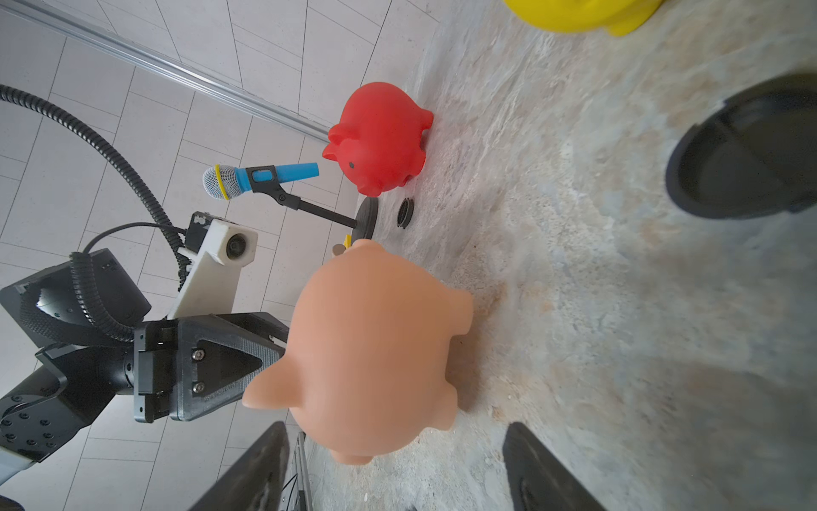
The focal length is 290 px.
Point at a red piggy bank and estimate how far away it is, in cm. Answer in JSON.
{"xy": [375, 150], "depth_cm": 32.6}
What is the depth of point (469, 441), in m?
0.168
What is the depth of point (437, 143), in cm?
32.7
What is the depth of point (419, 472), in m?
0.209
